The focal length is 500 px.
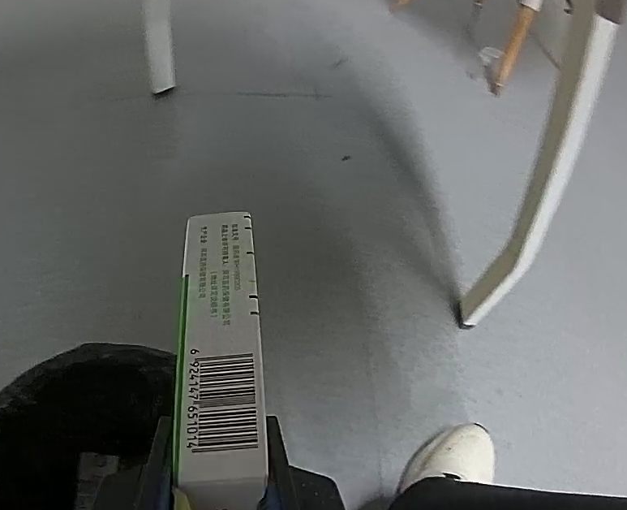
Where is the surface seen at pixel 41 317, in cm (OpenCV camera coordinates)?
(-37.5, 8.2, 61.9)

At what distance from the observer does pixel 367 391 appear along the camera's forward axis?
0.64m

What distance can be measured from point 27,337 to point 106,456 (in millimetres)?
253

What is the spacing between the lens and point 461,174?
2.942 feet

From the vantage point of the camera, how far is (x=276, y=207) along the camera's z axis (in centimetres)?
78.0

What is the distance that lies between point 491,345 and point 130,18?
3.375 feet

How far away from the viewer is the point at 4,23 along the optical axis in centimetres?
100.9

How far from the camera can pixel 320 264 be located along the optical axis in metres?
0.74

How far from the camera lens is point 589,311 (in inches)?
30.90

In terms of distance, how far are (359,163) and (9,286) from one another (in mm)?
604

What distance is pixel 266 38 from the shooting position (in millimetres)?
1038

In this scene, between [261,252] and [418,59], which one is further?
[418,59]

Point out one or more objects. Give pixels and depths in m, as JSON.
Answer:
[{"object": "medicine box", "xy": [223, 369], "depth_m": 0.112}]

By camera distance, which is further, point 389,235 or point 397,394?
point 389,235

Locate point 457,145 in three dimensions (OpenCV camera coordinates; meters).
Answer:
(0.284, -0.215, 0.939)

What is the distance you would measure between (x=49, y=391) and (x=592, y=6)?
507mm

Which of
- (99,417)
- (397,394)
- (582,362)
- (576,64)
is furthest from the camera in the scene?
(582,362)

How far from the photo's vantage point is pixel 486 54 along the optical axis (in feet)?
3.40
